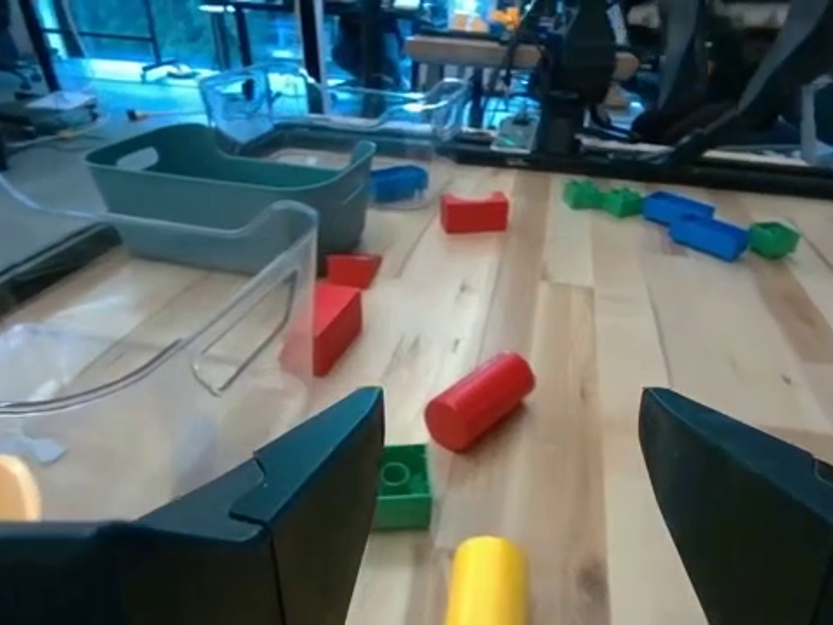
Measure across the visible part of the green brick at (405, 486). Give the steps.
Actual size ≈ 3.6 cm
Edge pixels: (402, 530), (408, 445)
Apparent size = √((408 − 402)² + (530 − 445)²) = 85 px
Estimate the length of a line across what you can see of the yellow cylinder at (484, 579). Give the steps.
Actual size ≈ 2.8 cm
Edge pixels: (450, 579), (528, 579)
Apparent size = 528 − 450 = 78 px
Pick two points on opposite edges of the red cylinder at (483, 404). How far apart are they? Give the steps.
Actual size ≈ 3.1 cm
Edge pixels: (462, 378), (499, 424)
Apparent size = √((499 − 462)² + (424 − 378)²) = 59 px
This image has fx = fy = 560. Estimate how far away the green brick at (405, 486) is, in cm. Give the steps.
Distance = focal length × actual size ÷ apparent size = 560 × 3.6 ÷ 85 = 23.7 cm
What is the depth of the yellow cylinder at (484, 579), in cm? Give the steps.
Distance = focal length × actual size ÷ apparent size = 560 × 2.8 ÷ 78 = 20.1 cm
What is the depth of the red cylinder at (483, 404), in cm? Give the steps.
Distance = focal length × actual size ÷ apparent size = 560 × 3.1 ÷ 59 = 29.4 cm
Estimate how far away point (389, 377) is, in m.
0.335
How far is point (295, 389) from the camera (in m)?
0.303
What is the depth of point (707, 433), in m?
0.083
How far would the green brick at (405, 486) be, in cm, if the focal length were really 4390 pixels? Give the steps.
Distance = focal length × actual size ÷ apparent size = 4390 × 3.6 ÷ 85 = 185.9 cm
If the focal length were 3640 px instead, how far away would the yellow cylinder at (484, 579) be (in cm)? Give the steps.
Distance = focal length × actual size ÷ apparent size = 3640 × 2.8 ÷ 78 = 130.7 cm
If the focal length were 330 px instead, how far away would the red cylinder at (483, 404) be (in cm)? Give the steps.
Distance = focal length × actual size ÷ apparent size = 330 × 3.1 ÷ 59 = 17.3 cm
